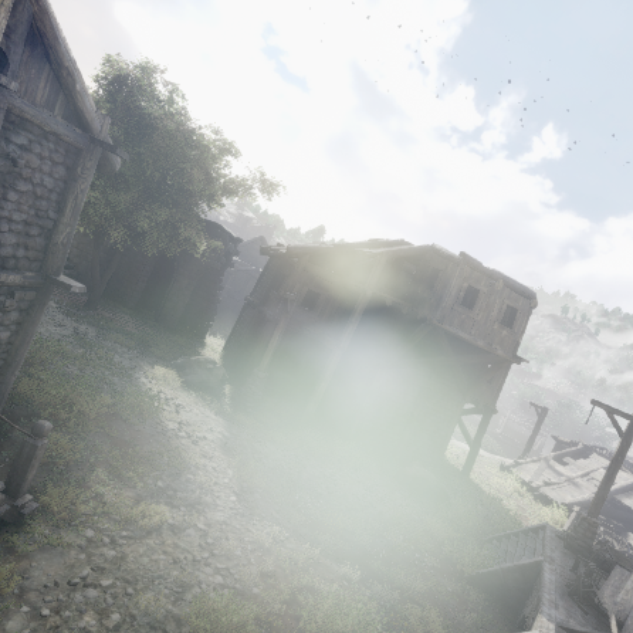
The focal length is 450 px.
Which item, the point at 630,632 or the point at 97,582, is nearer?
the point at 97,582

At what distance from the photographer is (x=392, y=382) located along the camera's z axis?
2054 centimetres

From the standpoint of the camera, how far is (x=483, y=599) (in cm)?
1197

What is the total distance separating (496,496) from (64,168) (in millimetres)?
22169

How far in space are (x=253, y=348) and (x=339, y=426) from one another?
19.3ft

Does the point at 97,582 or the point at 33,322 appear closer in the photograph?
the point at 97,582

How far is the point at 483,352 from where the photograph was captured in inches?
857

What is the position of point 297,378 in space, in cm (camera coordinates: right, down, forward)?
(-90, 326, 2434)

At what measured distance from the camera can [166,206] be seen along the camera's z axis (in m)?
20.6

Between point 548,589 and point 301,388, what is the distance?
51.6 ft

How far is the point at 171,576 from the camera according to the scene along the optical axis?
856 cm

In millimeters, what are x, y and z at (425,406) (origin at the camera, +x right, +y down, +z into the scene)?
(5257, 4290, 21293)

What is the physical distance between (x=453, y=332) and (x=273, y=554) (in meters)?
11.5

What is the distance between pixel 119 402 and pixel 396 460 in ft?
40.4

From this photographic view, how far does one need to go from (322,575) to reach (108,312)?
1818 centimetres

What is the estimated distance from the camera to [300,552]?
10.8 meters

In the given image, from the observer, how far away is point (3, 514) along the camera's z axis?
7.90 meters

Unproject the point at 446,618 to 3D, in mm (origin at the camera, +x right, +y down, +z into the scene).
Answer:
(3096, 7097, 10507)

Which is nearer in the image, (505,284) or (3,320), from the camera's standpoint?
(3,320)

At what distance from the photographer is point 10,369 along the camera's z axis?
10.0 metres

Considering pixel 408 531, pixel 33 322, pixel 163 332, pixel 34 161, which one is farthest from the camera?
pixel 163 332

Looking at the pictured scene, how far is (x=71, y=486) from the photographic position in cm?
999

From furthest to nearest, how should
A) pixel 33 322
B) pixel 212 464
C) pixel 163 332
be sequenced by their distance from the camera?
pixel 163 332 > pixel 212 464 > pixel 33 322
